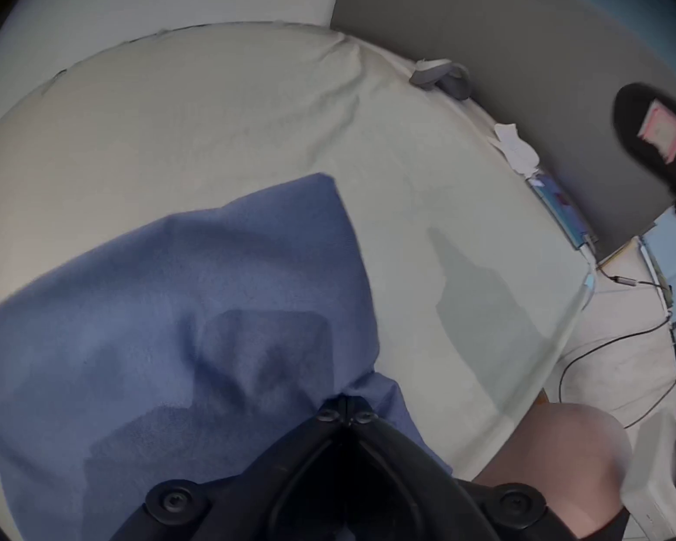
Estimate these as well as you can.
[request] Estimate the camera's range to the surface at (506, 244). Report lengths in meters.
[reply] about 0.218 meters
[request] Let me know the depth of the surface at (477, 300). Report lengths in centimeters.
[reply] about 16.8 centimeters
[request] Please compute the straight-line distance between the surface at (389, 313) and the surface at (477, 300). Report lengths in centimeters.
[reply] about 8.1 centimeters
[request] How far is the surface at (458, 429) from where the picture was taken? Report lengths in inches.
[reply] about 4.7 inches
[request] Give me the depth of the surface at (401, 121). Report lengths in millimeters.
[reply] about 283 millimeters
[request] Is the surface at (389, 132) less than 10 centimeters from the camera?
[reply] nope
